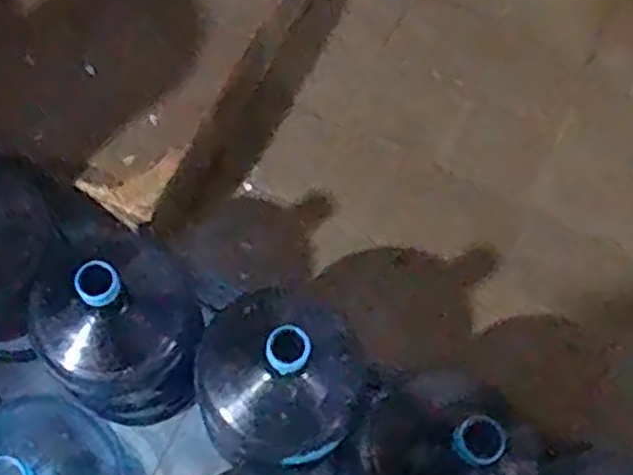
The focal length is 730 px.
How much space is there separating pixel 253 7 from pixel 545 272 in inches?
29.43

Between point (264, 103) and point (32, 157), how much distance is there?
1.510 feet

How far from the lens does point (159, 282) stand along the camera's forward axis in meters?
1.152

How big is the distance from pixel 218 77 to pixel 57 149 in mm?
335

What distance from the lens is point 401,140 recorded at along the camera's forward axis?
149.5cm

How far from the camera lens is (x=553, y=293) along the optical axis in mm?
1356

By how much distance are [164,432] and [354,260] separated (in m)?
0.475

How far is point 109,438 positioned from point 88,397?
0.067 metres

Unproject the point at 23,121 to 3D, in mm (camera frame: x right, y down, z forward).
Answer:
(-475, -189, 1151)

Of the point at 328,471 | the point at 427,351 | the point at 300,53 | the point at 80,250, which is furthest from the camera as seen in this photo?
the point at 300,53

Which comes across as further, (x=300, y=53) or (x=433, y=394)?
(x=300, y=53)

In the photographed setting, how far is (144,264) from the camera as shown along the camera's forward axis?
116.9cm

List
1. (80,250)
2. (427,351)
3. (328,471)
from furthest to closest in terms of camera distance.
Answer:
1. (427,351)
2. (80,250)
3. (328,471)

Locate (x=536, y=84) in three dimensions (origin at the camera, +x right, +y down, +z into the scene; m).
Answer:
(0.442, -0.309, 1.537)

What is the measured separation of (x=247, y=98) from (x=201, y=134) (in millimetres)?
137

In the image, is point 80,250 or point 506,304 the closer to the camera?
point 80,250

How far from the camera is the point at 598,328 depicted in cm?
134.3

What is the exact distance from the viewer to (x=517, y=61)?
157.4cm

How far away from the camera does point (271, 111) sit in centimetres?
141.8

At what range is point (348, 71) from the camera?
4.955 ft

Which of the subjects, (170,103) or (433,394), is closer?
(433,394)

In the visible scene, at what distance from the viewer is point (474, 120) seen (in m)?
1.499

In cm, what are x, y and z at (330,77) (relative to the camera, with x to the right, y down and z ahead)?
(2.7, -32.2, 148.9)
